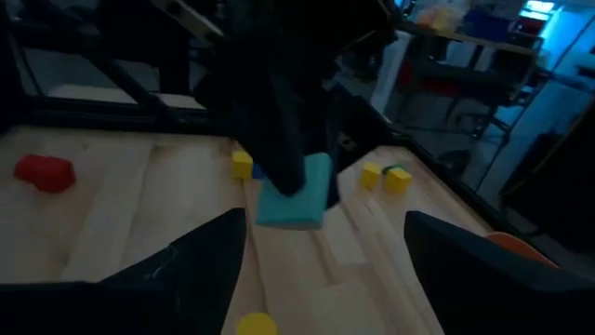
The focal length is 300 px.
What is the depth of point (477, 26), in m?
2.985
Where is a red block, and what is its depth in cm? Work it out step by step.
Pixel: (44, 170)
Edges: (42, 190), (48, 157)
Span in pixels = sqrt((48 - 42)^2 + (190 - 157)^2) = 34 px
Actual span ≈ 4.2 cm
Depth = focal length * actual span / span in pixels = 300 * 4.2 / 34 = 37.1 cm
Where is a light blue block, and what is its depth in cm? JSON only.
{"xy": [294, 212], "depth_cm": 12.7}
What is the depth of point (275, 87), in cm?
14.5
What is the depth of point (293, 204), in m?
0.129
